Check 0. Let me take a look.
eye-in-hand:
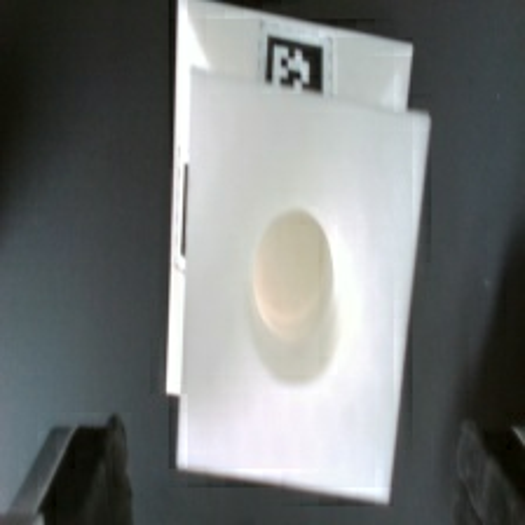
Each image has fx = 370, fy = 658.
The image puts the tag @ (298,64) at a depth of 13.6 cm.
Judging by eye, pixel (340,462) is 9.7 cm from the camera.
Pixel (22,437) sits 16.3 cm from the camera.
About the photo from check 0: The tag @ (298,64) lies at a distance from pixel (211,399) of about 7.8 cm.
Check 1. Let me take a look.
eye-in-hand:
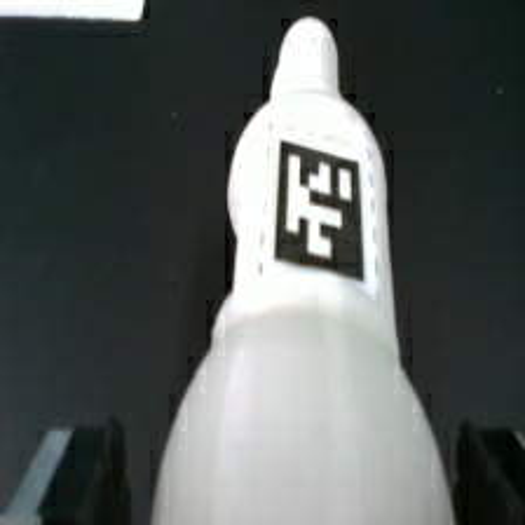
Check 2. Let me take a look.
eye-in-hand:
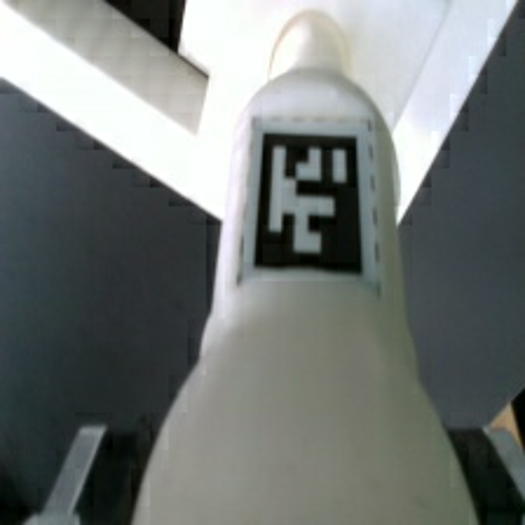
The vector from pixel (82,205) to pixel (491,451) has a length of 21.1 cm.
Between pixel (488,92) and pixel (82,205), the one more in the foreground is pixel (488,92).
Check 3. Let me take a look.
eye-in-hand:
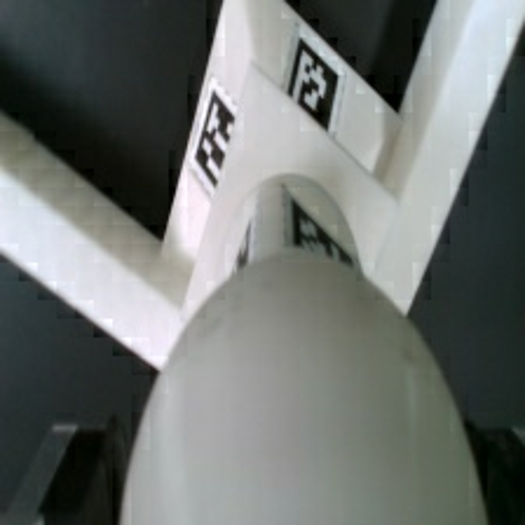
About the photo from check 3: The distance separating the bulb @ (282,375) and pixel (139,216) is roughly 15.3 cm.
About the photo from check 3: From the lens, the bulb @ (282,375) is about 5.1 cm away.
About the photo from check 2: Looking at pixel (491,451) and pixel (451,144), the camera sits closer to pixel (491,451).
